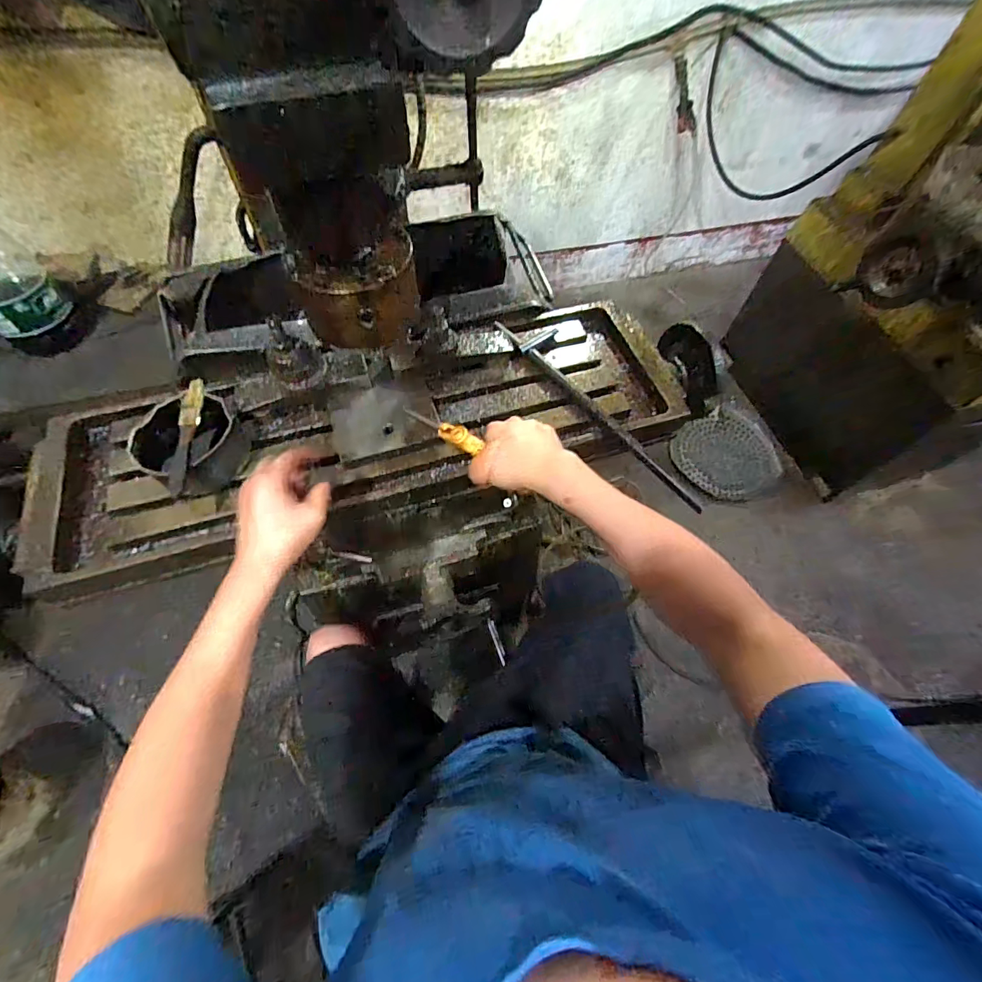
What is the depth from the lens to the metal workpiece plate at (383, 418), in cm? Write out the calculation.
Edge pixels: (331, 437), (435, 409)
Real size parallel to the image plane ≈ 13.5 cm
Size in pixels = √((435 - 331)² + (437 - 409)²) = 108 px
Focal length ≈ 460 px
Distance from the camera = focal length × real size / size in pixels = 460 × 13.5 / 108 = 57.5 cm
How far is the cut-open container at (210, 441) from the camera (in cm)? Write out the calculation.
Edge pixels: (126, 446), (253, 445)
Real size parallel to the image plane ≈ 14.9 cm
Size in pixels = √((253 - 126)² + (446 - 445)²) = 127 px
Distance from the camera = focal length × real size / size in pixels = 460 × 14.9 / 127 = 54.0 cm
